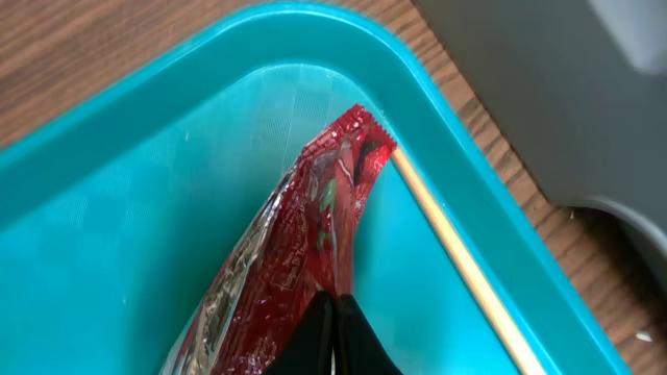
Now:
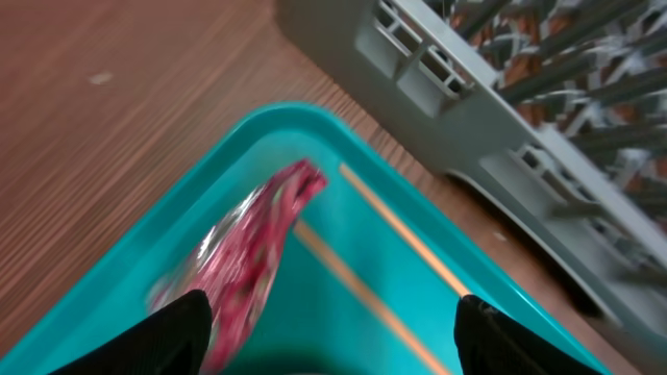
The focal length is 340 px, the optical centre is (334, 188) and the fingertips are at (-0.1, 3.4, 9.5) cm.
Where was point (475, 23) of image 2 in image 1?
out of view
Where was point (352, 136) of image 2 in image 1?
[431, 94]
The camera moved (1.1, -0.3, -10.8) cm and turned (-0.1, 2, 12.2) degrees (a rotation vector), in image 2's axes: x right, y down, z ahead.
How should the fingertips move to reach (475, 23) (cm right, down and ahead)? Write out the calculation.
Match in image 1: out of view, so can't triangulate
Estimated depth ≈ 24.0 cm
Right of the camera ≈ 10.1 cm
Down from the camera ≈ -11.8 cm
From the fingertips = (right, down, depth) - fingertips = (10.1, -11.8, 24.0) - (-0.1, 3.4, 9.5) = (10.2, -15.2, 14.5) cm
Would closing now pinch that exact spot? no
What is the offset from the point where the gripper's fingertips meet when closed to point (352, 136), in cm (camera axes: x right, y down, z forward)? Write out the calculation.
Match in image 1: (431, 94)
Lens distortion: small
With the camera's turn undone = (431, 94) rotated by (0.1, -2, -12.2) degrees = (397, 77)
Disparity in y = 77 - 136 = -59 px
Pixels from centre = 77 - 188 = -111 px
Depth = (focal length * move down - pixels from centre * move ahead) / disparity = (340 * (-0.3) - (-111) * (-10.8)) / (-59) = (-102 - 1198.8) / (-59) = -1300.8 / (-59) = 22.0 cm
Right of the camera = (x - centre x) * depth / focal length = (352 - 334) * 22.0 / 340 = 1.2 cm
Down from the camera = (y - centre y) * depth / focal length = (136 - 188) * 22.0 / 340 = -3.4 cm
From the fingertips = (right, down, depth) - fingertips = (1.2, -3.4, 22.0) - (-0.1, 3.4, 9.5) = (1.3, -6.8, 12.5) cm
Would closing now pinch that exact spot? no
